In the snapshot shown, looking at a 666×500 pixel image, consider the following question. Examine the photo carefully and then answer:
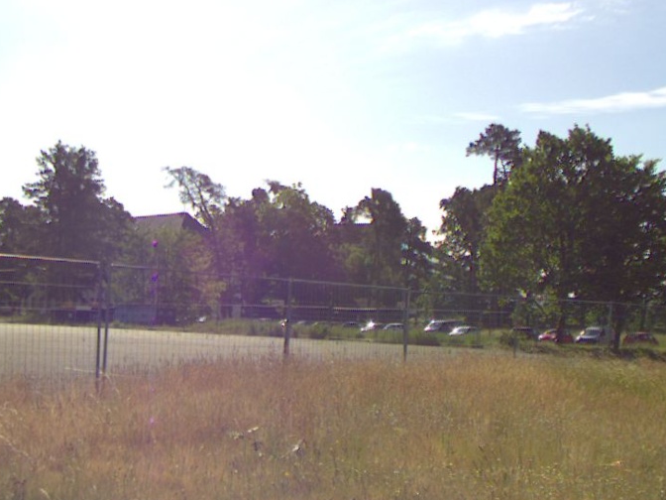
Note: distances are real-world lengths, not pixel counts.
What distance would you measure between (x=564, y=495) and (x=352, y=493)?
138cm

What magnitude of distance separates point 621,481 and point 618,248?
1872 inches

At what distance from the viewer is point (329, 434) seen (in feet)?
29.2

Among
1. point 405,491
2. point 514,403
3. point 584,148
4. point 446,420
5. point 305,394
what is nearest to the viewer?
point 405,491

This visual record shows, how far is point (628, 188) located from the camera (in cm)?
5206

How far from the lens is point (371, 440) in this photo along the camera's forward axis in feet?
25.5

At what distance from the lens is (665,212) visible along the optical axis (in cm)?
5165

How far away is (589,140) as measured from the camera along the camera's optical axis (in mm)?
54685

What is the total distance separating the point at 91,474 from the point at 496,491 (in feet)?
9.07

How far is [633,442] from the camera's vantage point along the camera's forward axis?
9.00 m

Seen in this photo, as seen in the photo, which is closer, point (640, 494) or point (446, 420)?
point (640, 494)

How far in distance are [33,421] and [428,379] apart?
507cm

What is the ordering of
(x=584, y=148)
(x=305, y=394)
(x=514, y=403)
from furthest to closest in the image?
(x=584, y=148)
(x=514, y=403)
(x=305, y=394)

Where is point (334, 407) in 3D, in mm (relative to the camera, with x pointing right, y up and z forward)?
(-1, -1475, 9669)

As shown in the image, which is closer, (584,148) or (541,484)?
(541,484)

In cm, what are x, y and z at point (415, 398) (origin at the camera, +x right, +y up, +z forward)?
(87, -157, 1103)

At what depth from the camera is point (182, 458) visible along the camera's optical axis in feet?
23.5

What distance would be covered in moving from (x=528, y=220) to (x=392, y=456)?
158 feet

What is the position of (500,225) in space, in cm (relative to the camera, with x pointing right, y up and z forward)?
(902, 117, 5798)

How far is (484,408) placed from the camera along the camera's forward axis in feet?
32.4

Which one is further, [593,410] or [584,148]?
[584,148]

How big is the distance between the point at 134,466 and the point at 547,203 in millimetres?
50584

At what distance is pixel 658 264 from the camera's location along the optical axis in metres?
51.0
